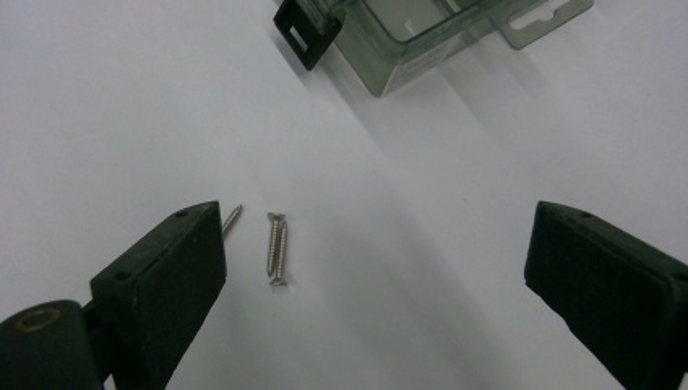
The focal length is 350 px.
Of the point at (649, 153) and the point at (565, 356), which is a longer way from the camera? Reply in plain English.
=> The point at (649, 153) is the more distant one.
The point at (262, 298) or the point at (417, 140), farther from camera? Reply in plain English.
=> The point at (417, 140), it's more distant.
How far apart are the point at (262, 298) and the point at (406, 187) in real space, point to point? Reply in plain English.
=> About 7.2 cm.
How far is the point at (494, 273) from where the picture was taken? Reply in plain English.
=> Depth: 14.3 cm.
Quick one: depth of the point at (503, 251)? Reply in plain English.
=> Somewhere near 14.6 cm.
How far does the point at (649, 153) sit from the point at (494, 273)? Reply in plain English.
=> Close to 9.8 cm.
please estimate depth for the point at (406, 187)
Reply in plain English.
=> I'd say 14.7 cm.
